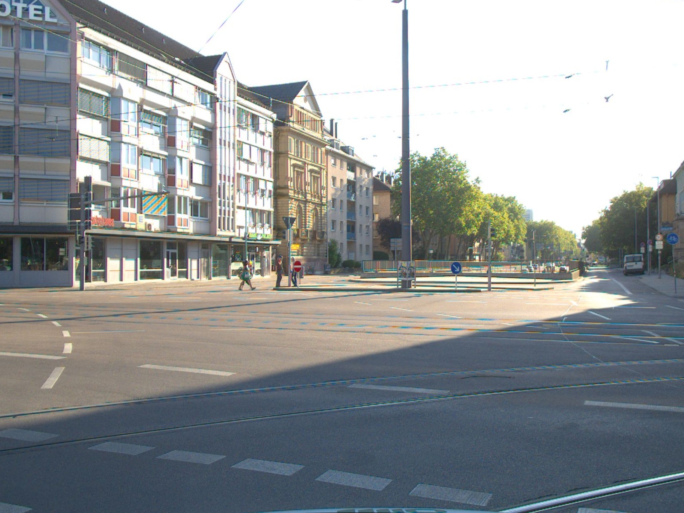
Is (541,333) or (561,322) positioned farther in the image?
(561,322)

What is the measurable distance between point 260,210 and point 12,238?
2965 centimetres

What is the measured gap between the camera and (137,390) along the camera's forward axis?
8.26 m

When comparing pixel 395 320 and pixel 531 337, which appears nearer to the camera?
pixel 531 337

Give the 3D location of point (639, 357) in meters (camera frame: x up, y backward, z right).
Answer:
(-1.54, -10.98, 4.77)

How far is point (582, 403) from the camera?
23.8ft

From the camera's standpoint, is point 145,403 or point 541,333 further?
point 541,333

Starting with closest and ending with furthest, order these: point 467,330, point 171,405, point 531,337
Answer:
point 171,405
point 531,337
point 467,330

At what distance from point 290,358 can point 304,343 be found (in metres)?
1.76

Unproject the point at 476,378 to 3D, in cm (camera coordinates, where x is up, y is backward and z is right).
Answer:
(-152, -900, 177)

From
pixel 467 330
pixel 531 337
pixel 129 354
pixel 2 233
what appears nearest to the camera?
pixel 129 354

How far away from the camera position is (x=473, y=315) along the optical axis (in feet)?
64.1

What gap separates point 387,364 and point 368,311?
10.9 m

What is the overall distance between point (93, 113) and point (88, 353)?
41776mm

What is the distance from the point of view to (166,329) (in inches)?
610

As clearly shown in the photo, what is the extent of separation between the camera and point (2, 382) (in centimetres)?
854

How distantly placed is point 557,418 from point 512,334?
7.96 metres

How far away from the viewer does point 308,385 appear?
8.55m

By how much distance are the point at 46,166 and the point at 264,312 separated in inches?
1149

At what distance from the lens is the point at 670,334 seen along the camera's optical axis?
567 inches

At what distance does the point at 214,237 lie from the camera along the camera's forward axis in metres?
59.8

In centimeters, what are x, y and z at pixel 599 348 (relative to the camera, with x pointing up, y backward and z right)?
(-152, -1196, 448)

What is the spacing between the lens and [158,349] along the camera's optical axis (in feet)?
38.9
